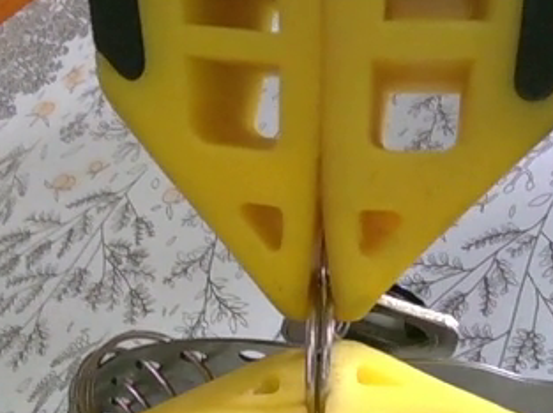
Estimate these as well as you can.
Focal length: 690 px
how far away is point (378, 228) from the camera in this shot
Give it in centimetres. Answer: 7.7 centimetres
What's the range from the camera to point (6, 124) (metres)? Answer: 0.420 metres
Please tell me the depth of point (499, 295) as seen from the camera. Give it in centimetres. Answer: 27.2 centimetres
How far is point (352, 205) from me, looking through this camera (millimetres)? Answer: 74 millimetres
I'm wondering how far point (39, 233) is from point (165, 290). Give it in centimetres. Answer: 8.5 centimetres
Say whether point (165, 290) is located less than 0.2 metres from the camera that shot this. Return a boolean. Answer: False
